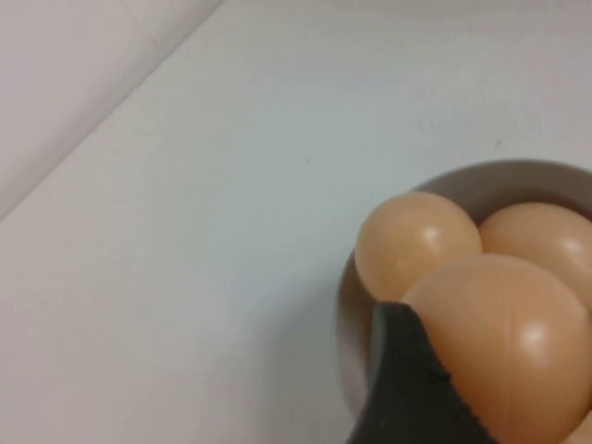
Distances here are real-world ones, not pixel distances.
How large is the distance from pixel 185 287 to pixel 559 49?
9.38 inches

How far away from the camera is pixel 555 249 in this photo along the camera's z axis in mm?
187

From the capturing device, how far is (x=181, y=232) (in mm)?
324

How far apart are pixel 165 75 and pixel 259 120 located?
10.1 centimetres

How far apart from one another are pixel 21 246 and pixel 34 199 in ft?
0.122

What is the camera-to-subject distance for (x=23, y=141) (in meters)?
0.392

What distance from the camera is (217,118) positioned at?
1.190 ft

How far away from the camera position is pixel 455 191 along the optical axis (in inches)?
8.39

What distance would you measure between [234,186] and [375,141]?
8.5cm

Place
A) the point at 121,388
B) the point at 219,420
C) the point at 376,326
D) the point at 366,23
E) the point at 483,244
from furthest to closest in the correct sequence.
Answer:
the point at 366,23 > the point at 121,388 > the point at 219,420 > the point at 483,244 > the point at 376,326

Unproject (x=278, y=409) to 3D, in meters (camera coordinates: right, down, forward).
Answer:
(-0.009, 0.081, 0.253)

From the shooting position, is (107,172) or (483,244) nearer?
(483,244)

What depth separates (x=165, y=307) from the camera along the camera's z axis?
0.302m

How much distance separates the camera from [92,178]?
37.5 centimetres

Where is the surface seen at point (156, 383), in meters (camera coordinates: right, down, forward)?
(-0.070, 0.077, 0.280)

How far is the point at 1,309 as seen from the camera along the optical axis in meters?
0.344

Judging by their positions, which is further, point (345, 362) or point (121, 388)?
point (121, 388)

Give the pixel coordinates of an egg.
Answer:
(506, 343)
